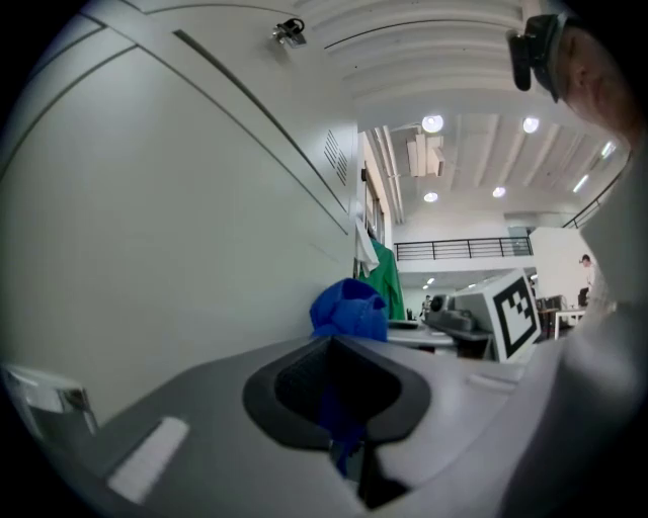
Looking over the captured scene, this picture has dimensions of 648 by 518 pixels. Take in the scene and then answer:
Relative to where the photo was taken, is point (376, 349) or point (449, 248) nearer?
point (376, 349)

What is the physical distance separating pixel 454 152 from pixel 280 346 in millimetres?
5621

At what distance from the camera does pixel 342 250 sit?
0.196 meters

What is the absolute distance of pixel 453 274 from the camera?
4.826m

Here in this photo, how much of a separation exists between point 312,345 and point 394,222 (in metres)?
7.092

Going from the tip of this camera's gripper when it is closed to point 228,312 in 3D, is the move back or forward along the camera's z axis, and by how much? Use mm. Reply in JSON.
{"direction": "back", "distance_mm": 41}

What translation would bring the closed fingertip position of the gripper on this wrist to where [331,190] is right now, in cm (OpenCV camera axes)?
(-0.2, -13.6, 6.5)

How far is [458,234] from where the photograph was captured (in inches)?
187.19

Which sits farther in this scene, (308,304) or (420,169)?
(420,169)

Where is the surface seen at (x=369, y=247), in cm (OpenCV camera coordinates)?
(25.4, -7.2, 89.6)

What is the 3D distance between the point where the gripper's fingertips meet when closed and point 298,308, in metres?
0.035

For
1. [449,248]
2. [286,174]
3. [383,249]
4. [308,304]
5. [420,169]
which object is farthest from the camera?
[449,248]

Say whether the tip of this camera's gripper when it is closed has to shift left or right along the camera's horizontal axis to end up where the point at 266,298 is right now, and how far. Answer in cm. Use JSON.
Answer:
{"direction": "left", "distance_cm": 4.6}

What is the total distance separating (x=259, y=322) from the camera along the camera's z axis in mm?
85

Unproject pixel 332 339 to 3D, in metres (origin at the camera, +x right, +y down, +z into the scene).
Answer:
(0.004, 0.056, 0.100)

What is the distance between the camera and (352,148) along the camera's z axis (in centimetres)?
27.0

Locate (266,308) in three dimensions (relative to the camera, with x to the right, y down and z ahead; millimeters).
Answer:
(-38, 31, 91)

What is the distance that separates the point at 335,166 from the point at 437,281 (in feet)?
23.800

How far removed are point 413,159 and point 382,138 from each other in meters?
1.347

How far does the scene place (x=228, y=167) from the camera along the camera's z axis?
0.223 feet

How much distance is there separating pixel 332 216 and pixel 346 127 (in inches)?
8.86

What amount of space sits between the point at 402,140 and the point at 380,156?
804mm

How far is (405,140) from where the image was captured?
3274mm

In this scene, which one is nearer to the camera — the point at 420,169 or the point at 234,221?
the point at 234,221

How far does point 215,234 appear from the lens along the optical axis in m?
0.064

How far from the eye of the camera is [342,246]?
19.7 centimetres

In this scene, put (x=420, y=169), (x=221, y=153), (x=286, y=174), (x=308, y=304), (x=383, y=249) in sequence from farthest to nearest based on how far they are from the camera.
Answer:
(x=420, y=169)
(x=383, y=249)
(x=308, y=304)
(x=286, y=174)
(x=221, y=153)
